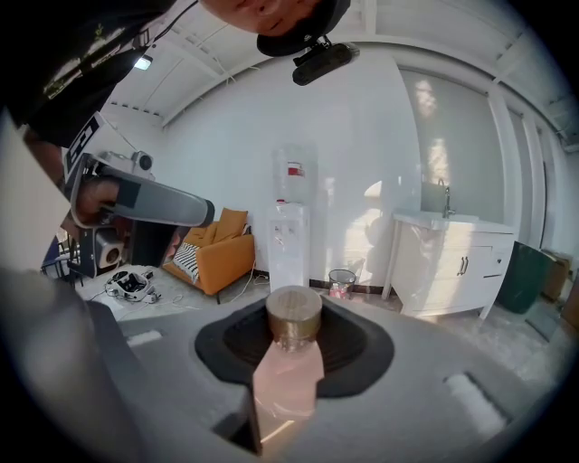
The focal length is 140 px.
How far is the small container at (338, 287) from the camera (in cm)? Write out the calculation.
Physical span ≈ 19.9 cm
Edges: (330, 284), (354, 284)
Span in the image = 354 - 330 = 24 px
Distance = focal length · physical span / span in the image = 140 · 19.9 / 24 = 116.1 cm
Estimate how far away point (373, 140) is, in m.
0.997
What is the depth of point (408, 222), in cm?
79.4
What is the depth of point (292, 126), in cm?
120.1
